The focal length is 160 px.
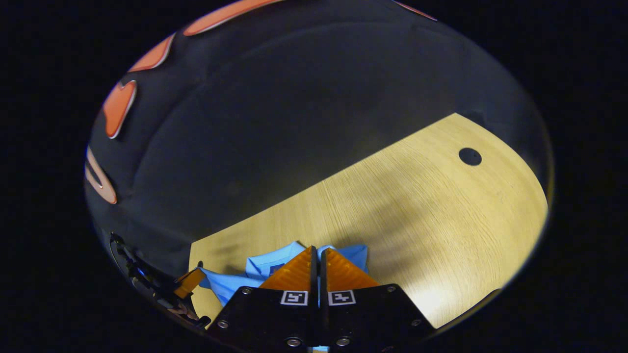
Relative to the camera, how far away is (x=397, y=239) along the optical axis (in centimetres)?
18.4

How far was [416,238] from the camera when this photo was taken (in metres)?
0.169

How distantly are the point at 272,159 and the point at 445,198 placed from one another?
27.7 centimetres

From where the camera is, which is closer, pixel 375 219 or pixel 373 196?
pixel 375 219

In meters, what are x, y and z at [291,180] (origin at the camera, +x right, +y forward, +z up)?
(-0.045, 0.293, 0.000)

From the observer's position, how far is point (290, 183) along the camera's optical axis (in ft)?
0.981

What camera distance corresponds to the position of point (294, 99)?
15.9 centimetres

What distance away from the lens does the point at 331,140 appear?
9.22 inches

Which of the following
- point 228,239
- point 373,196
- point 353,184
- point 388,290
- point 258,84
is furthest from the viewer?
point 228,239

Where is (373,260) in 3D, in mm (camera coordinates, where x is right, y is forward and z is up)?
(81, 184, -126)

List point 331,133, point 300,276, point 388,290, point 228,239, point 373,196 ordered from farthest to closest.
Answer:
point 228,239, point 373,196, point 331,133, point 300,276, point 388,290

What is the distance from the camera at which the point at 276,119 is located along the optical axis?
17.6 cm

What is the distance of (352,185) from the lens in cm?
28.8

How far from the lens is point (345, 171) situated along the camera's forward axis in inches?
12.52

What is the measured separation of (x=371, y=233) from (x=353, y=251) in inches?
1.63

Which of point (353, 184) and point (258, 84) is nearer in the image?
point (258, 84)

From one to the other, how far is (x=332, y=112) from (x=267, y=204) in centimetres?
25.8

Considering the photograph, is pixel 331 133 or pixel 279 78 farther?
pixel 331 133

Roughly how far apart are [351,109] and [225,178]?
230 millimetres

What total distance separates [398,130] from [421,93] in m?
0.098

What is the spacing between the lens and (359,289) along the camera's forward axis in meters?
0.063

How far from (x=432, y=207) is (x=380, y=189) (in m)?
0.097

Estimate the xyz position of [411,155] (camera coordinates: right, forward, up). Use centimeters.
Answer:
(18.6, 26.0, 5.6)
